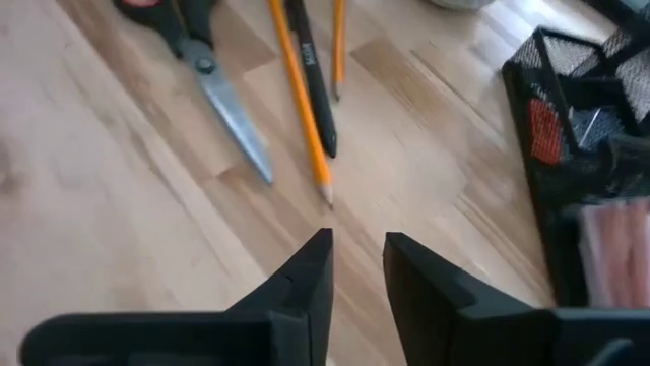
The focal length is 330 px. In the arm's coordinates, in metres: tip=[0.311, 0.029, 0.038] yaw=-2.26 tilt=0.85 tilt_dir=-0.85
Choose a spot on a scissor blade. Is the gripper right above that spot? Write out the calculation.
Scissor blade: pixel (233, 127)
Spot straight below the gripper: (335, 272)
Error right in the picture ≈ -0.056 m
Error up in the picture ≈ 0.073 m
Picture right, in the arm's axes = (cos(yaw), sin(yaw)) = (cos(-2.26), sin(-2.26)) = (-0.636, -0.772)
Picture up, in the arm's axes = (-sin(yaw), cos(yaw)) = (0.772, -0.636)
Move = error right × picture right + error up × picture up = -0.056 × (-0.636, -0.772) + 0.073 × (0.772, -0.636) = (0.092, -0.003) m
New position = tip + move = (0.311, 0.029) + (0.092, -0.003) = (0.403, 0.026) m
Length of the move = √(0.092² + (-0.003)²) = 0.092 m
Lined up (within 0.02 m)? 0.092 ≥ 0.02, so no
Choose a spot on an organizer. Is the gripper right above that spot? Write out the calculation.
Organizer: pixel (569, 132)
Spot straight below the gripper: (335, 272)
Error right in the picture ≈ 0.142 m
Error up in the picture ≈ 0.084 m
Picture right, in the arm's axes = (cos(yaw), sin(yaw)) = (cos(-2.26), sin(-2.26)) = (-0.636, -0.772)
Picture up, in the arm's axes = (-sin(yaw), cos(yaw)) = (0.772, -0.636)
Move = error right × picture right + error up × picture up = 0.142 × (-0.636, -0.772) + 0.084 × (0.772, -0.636) = (-0.025, -0.163) m
New position = tip + move = (0.311, 0.029) + (-0.025, -0.163) = (0.286, -0.134) m
Length of the move = √((-0.025)² + (-0.163)²) = 0.165 m
Lined up (within 0.02 m)? 0.165 ≥ 0.02, so no
